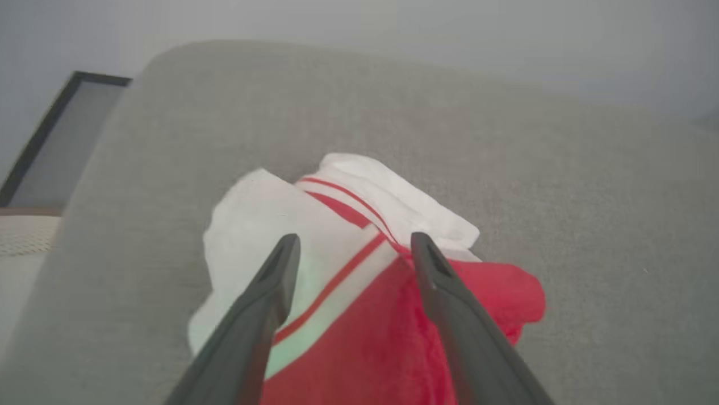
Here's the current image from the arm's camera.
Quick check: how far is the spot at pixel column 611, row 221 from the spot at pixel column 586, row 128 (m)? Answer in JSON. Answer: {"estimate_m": 0.105}
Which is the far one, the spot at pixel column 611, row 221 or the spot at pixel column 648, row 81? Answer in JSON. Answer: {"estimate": "spot at pixel column 648, row 81"}
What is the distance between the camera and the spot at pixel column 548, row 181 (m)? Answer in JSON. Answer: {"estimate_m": 0.244}
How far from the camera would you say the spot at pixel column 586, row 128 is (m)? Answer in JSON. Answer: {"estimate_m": 0.279}
